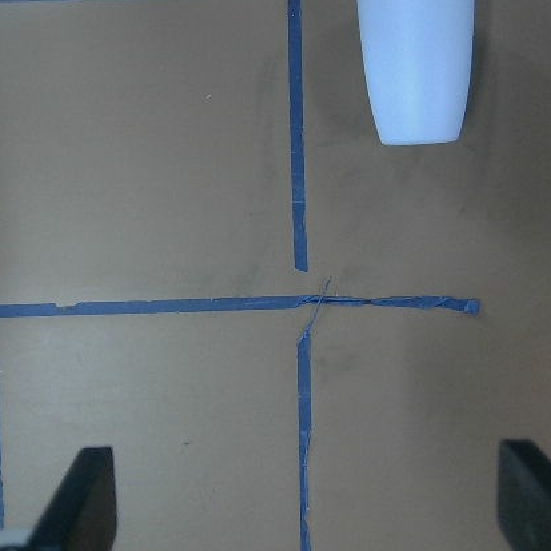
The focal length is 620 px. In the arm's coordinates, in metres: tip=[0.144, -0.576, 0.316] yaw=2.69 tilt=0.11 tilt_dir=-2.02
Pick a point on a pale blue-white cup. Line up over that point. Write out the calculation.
Pale blue-white cup: at (415, 18)
Where the gripper would land: (276, 309)
Error right in the image: about 0.092 m
Error up in the image: about 0.193 m
Image right, in the arm's axes = (cos(yaw), sin(yaw)) = (cos(2.69), sin(2.69)) = (-0.900, 0.436)
Image up, in the arm's axes = (-sin(yaw), cos(yaw)) = (-0.436, -0.900)
Move = error right * image right + error up * image up = 0.092 * (-0.900, 0.436) + 0.193 * (-0.436, -0.900) = (-0.167, -0.134) m
Goal = tip + move = (0.144, -0.576) + (-0.167, -0.134) = (-0.023, -0.710) m
Distance to move = sqrt((-0.167)^2 + (-0.134)^2) = 0.214 m
Lined up to begin with (within 0.02 m)? 0.214 >= 0.02, so no
